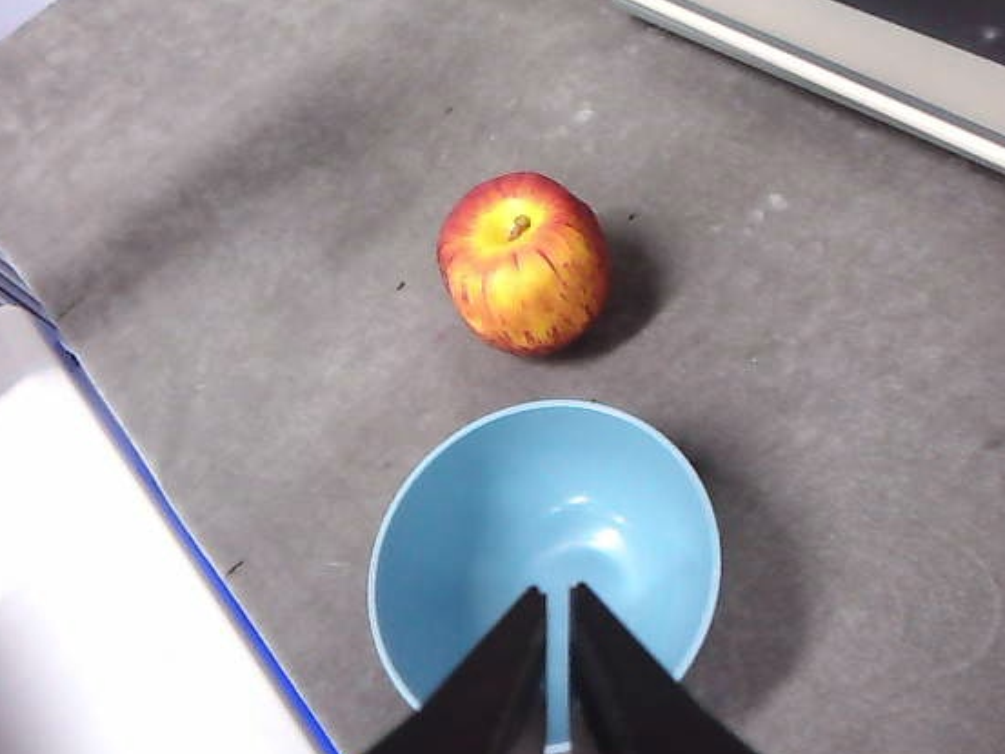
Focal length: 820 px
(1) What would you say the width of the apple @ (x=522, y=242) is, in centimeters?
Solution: About 6.7cm.
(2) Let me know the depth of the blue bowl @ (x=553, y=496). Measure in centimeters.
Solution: Depth: 33.0cm.
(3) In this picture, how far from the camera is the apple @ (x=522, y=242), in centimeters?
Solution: It's about 33.2cm away.
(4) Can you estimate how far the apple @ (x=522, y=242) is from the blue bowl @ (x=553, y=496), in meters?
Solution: That's roughly 0.104m.
